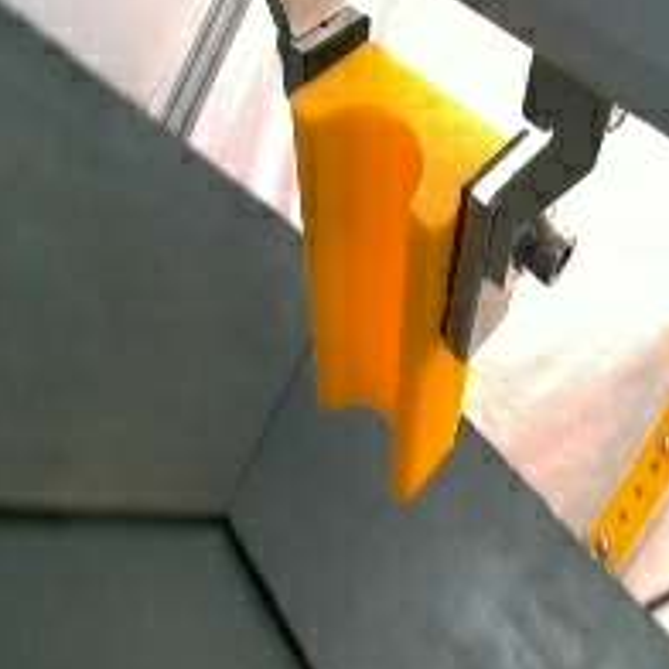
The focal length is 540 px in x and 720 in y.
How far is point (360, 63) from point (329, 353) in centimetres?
7.0

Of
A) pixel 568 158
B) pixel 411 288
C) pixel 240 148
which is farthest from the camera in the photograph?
pixel 240 148

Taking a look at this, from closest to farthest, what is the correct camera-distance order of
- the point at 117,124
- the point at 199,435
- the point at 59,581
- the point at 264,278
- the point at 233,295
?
1. the point at 59,581
2. the point at 117,124
3. the point at 199,435
4. the point at 233,295
5. the point at 264,278

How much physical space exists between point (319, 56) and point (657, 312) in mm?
437

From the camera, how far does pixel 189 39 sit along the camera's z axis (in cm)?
90.1

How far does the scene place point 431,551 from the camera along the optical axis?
38.4 centimetres

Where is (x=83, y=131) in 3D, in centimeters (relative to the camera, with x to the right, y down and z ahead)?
(-15.5, -9.4, 34.1)

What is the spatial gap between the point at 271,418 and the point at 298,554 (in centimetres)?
10.1

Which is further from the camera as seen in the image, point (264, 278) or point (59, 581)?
point (264, 278)

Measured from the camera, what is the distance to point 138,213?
1.204 ft

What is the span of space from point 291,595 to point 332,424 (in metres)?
0.120

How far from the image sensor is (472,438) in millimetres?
445

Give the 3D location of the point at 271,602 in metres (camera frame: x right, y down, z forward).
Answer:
(-0.044, 0.140, 0.369)

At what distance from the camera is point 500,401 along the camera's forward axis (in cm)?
51.4

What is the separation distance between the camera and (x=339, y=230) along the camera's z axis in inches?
5.86

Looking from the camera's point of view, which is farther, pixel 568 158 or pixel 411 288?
pixel 411 288

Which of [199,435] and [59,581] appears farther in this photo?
[199,435]

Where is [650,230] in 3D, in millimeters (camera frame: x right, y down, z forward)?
(288, -71, 473)

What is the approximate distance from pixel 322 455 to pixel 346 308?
279 mm

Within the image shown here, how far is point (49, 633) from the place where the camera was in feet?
0.829

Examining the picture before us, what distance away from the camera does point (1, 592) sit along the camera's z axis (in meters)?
0.253

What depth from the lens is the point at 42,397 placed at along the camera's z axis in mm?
301

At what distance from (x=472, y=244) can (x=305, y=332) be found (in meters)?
0.402
